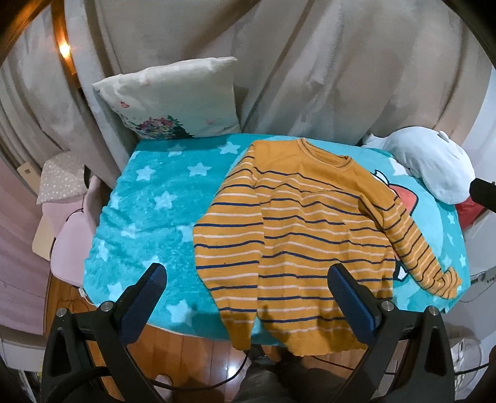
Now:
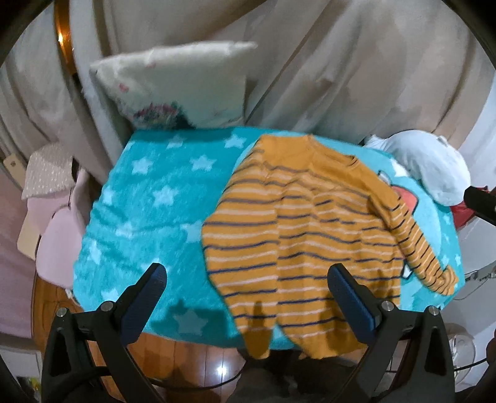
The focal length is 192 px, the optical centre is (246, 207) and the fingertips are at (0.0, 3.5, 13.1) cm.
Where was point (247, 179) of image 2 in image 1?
[237, 183]
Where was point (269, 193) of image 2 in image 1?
[258, 196]
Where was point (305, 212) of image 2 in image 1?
[292, 213]
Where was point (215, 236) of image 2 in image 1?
[205, 236]
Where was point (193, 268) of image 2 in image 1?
[186, 264]
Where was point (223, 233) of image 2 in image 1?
[211, 234]
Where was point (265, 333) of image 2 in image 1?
[246, 327]
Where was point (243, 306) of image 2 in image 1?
[227, 300]
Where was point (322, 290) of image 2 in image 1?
[305, 289]
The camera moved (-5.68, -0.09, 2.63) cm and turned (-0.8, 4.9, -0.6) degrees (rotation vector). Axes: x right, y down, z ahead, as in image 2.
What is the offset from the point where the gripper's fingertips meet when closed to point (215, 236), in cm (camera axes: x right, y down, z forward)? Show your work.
Match in image 1: (205, 236)
Lens distortion: small
With the camera's turn undone = (205, 236) rotated by (0.8, -4.9, 0.6) degrees = (187, 233)
Disparity in x = 187 - 215 = -28 px
Pixels from centre = 187 - 246 = -59 px
Depth = (focal length * move right - pixels from centre * move ahead) / disparity = (192 * (-5.68) - (-59) * 2.63) / (-28) = (-1090.56 - (-155.17)) / (-28) = -935.39 / (-28) = 33.4 cm
Right of the camera = (x - centre x) * depth / focal length = (215 - 246) * 33.4 / 192 = -5.4 cm
Down from the camera = (y - centre y) * depth / focal length = (236 - 207) * 33.4 / 192 = 5.0 cm
From the fingertips = (right, down, depth) - fingertips = (-5.4, 5.0, 33.4) - (0.0, 3.5, 13.1) = (-5.4, 1.5, 20.3) cm
Would closing now pinch that exact spot? no
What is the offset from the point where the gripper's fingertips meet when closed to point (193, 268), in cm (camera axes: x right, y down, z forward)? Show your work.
Match in image 1: (186, 264)
Lens distortion: small
With the camera's turn undone = (186, 264) rotated by (0.8, -4.9, 0.6) degrees = (167, 262)
Disparity in x = 167 - 193 = -26 px
Pixels from centre = 167 - 246 = -79 px
Depth = (focal length * move right - pixels from centre * move ahead) / disparity = (192 * (-5.68) - (-79) * 2.63) / (-26) = (-1090.56 - (-207.77)) / (-26) = -882.79 / (-26) = 34.0 cm
Right of the camera ≈ -10.0 cm
Down from the camera ≈ 11.4 cm
From the fingertips = (right, down, depth) - fingertips = (-10.0, 11.4, 34.0) - (0.0, 3.5, 13.1) = (-10.0, 7.9, 20.9) cm
Would closing now pinch that exact spot? no
